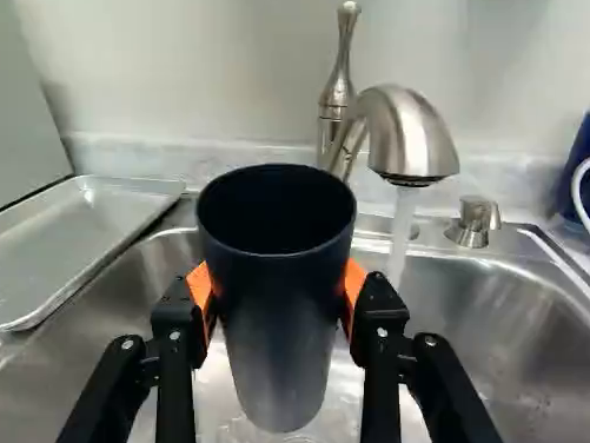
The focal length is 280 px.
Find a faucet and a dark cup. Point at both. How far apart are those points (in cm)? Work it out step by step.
Faucet: at (412, 151), depth ≈ 16.0 cm
Dark cup: at (277, 222), depth ≈ 18.3 cm
Difference in the image plane ≈ 8.7 cm
Depth difference = 18.3 − 16.0 = 2.3 cm
Straight-line distance = √(difference in the image plane² + depth difference²) = √(8.7² + 2.3²) = 9.0 cm
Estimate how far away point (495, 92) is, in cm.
39.4
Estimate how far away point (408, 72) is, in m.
0.403
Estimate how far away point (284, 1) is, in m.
0.390
